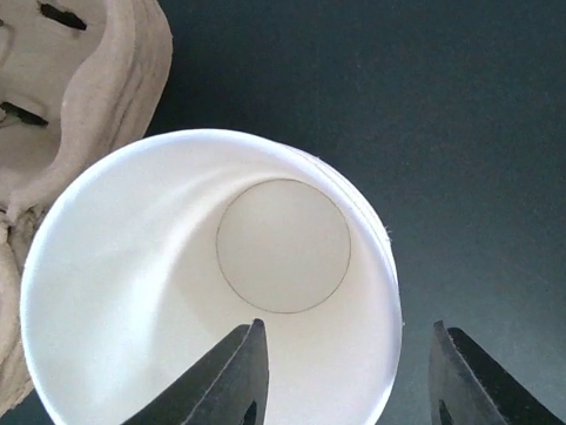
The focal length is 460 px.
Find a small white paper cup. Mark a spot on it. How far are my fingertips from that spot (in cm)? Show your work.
Where the fingertips would meet: at (350, 350), depth ≈ 9.6 cm
Small white paper cup: at (200, 231), depth ≈ 17.9 cm
Ahead = object depth − fingertip depth = 17.9 − 9.6 = 8.3 cm
Right of the fingertips ≈ -5.8 cm
Down from the fingertips ≈ -1.7 cm
Distance = √(ahead² + right² + down²) = √(8.3² + (-5.8)² + (-1.7)²) = 10.3 cm
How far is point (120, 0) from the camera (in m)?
0.161
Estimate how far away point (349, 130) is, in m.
0.242
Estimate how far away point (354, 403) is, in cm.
11.2
